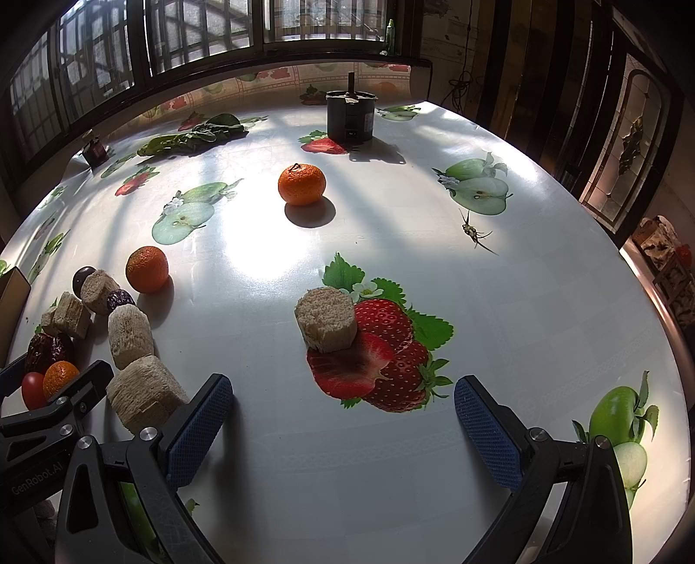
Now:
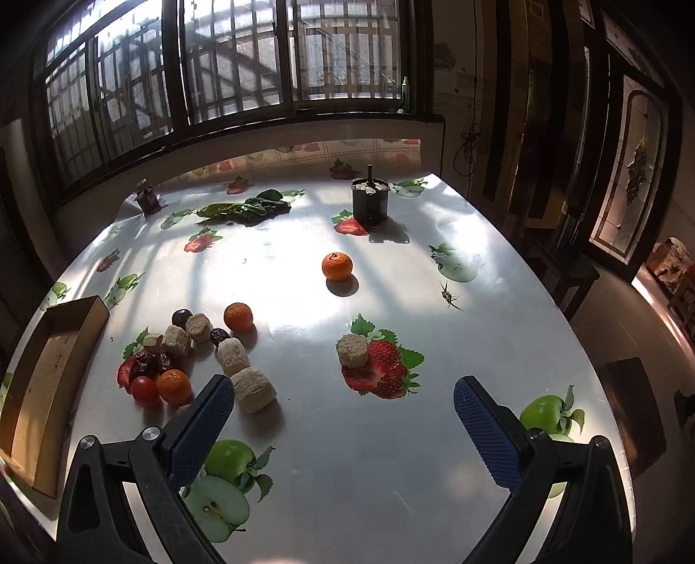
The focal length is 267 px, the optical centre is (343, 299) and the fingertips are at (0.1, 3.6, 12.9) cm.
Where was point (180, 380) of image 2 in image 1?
[65, 378]
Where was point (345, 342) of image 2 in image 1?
[313, 304]
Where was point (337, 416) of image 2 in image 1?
[300, 452]
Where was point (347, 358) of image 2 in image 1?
[317, 335]
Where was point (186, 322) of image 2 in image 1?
[83, 285]
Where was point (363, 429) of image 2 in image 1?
[352, 476]
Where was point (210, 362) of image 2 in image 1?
[107, 345]
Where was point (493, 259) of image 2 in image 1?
[525, 188]
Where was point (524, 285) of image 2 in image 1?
[575, 223]
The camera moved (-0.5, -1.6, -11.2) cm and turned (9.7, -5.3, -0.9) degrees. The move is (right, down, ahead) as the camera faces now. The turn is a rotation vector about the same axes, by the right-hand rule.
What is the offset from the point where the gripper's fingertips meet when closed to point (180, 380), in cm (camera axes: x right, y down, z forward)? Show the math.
In image 1: (65, 378)
Lens distortion: too large to triangulate
Depth by eye ≈ 19.9 cm
Right of the camera ≈ -14.5 cm
Down from the camera ≈ 7.2 cm
Offset = (right, down, depth) - fingertips = (-14.5, 7.2, 19.9) - (0.1, 3.6, 12.9) = (-14.6, 3.6, 7.0) cm
Between the fingers? no
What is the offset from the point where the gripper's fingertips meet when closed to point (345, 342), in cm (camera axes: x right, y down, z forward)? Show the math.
In image 1: (313, 304)
Lens distortion: small
Without the rotation = (313, 304) rotated by (-9.7, 5.3, 0.9) degrees = (337, 349)
Parallax in x = 337 - 345 = -8 px, too small to triangulate
Depth by eye ≈ 23.1 cm
Right of the camera = (x - centre x) · depth / focal length = (345 - 343) · 23.1 / 267 = 0.2 cm
Down from the camera = (y - centre y) · depth / focal length = (342 - 299) · 23.1 / 267 = 3.7 cm
Offset = (right, down, depth) - fingertips = (0.2, 3.7, 23.1) - (0.1, 3.6, 12.9) = (0.1, 0.1, 10.2) cm
Between the fingers? no
